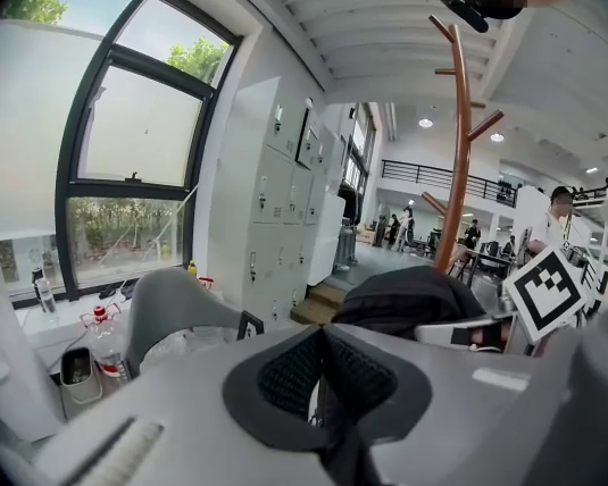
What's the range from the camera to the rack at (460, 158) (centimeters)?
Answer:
24.3 centimeters.
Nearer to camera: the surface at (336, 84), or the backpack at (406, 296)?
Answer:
The backpack at (406, 296).
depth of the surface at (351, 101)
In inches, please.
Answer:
71.3 inches.
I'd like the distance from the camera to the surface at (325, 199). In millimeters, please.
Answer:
1677 millimeters.
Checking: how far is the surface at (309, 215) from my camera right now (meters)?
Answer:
1.486 meters.
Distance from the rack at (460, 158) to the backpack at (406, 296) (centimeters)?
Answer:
31.0 centimeters.
